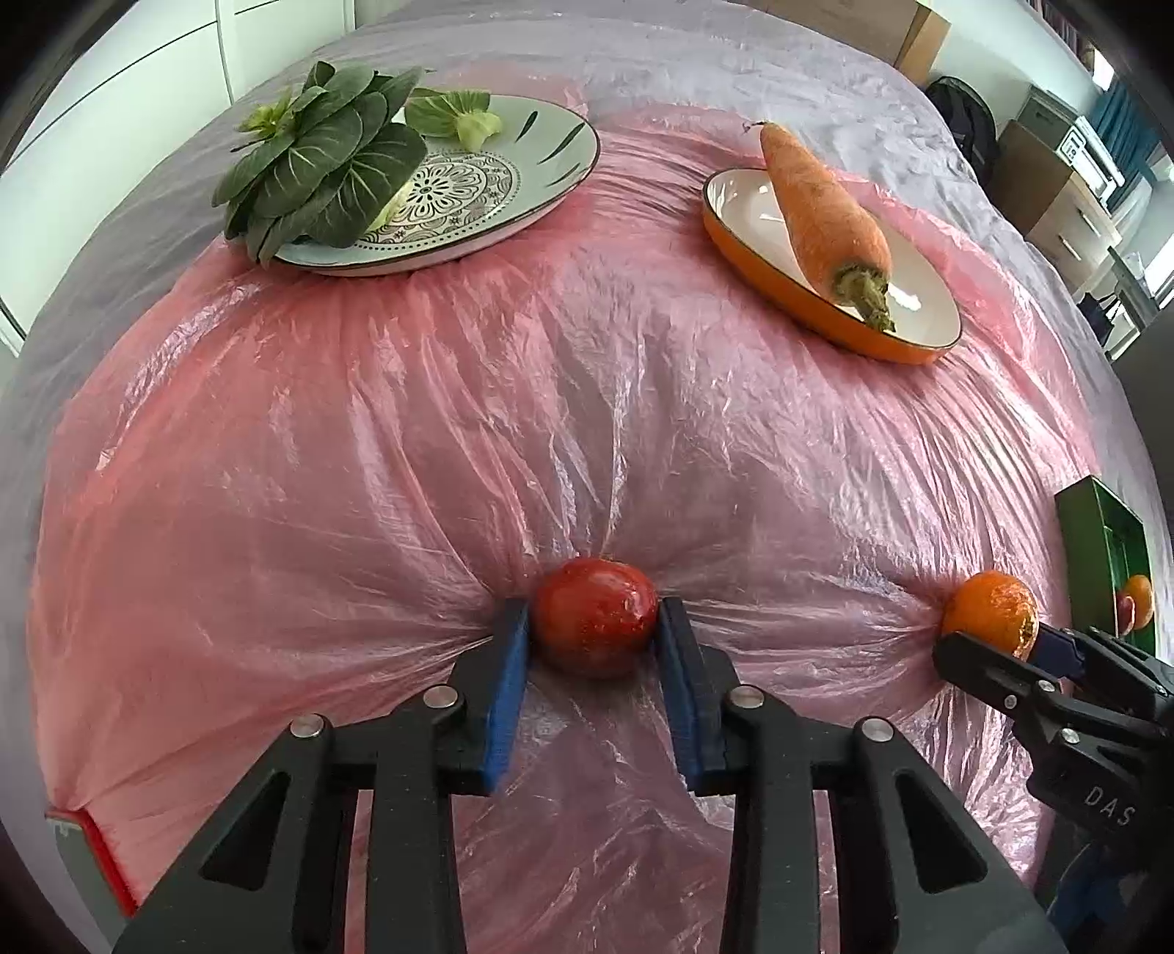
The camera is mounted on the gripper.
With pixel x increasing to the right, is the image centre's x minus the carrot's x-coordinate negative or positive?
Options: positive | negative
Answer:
negative
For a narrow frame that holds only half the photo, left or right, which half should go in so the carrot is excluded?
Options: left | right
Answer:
left
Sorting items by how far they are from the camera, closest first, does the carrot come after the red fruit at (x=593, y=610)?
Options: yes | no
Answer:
yes
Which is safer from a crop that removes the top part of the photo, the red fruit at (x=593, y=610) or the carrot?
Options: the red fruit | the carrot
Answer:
the red fruit
